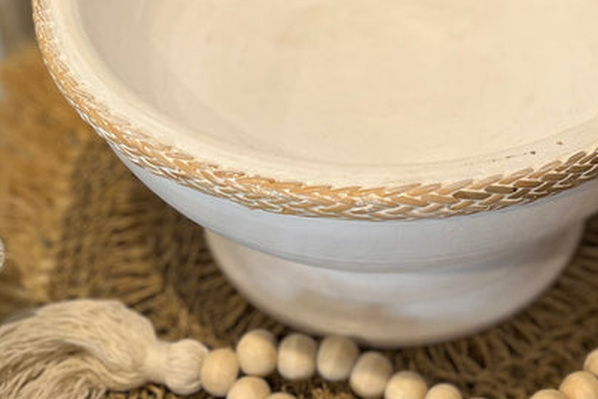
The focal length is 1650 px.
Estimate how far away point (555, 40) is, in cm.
74.5
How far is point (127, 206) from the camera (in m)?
0.799
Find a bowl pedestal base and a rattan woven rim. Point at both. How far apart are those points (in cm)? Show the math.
Bowl pedestal base: pixel (396, 291), depth ~ 69.5 cm
Rattan woven rim: pixel (380, 194), depth ~ 58.5 cm
Gap in the image plane ~ 5.3 cm
Depth gap = 69.5 - 58.5 = 11.0 cm
Total distance = sqrt(gap in the image plane**2 + depth gap**2) = sqrt(5.3**2 + 11.0**2) = 12.2 cm
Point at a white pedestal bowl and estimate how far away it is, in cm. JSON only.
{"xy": [387, 43], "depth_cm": 74.8}
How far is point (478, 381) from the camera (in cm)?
71.6
